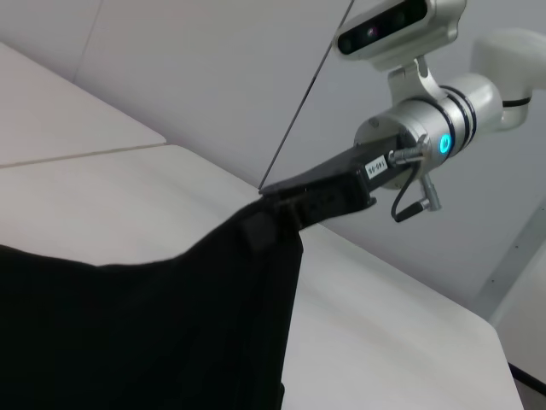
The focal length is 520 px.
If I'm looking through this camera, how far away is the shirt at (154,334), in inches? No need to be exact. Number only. 13
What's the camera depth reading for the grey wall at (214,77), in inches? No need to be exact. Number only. 33
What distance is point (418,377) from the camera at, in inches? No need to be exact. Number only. 20
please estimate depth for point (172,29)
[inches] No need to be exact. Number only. 33
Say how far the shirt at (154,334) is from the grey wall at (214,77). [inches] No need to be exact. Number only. 23
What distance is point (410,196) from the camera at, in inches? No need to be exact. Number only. 32
